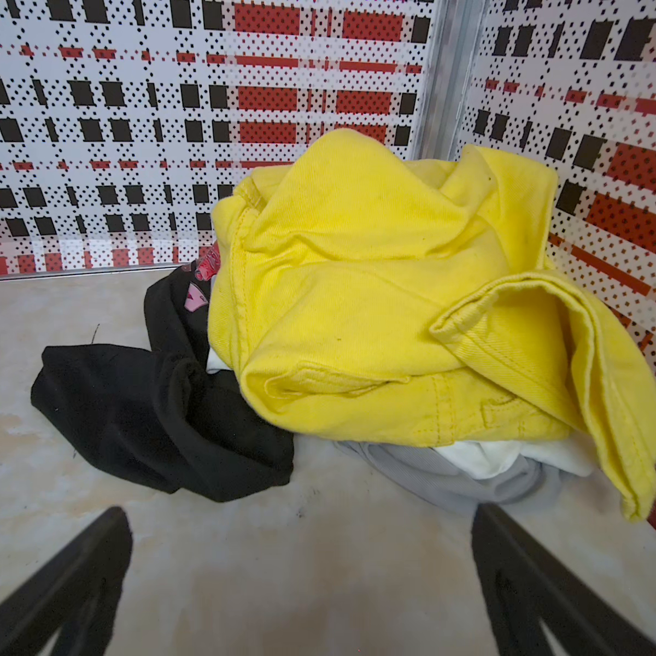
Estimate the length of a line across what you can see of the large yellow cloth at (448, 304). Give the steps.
True size ≈ 27.2 cm
Edge pixels: (219, 245), (640, 354)
Apparent size = √((640 − 219)² + (354 − 245)²) = 435 px
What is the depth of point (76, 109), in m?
0.390
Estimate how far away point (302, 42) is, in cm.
39.5
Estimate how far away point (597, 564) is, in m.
0.200
